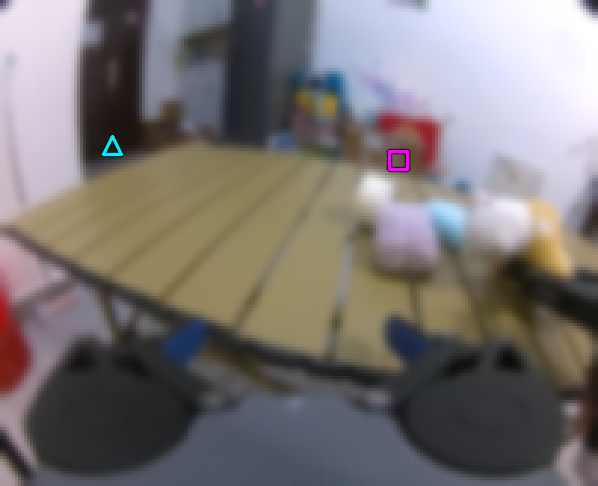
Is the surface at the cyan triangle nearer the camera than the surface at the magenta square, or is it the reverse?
Looks like the surface at the magenta square.
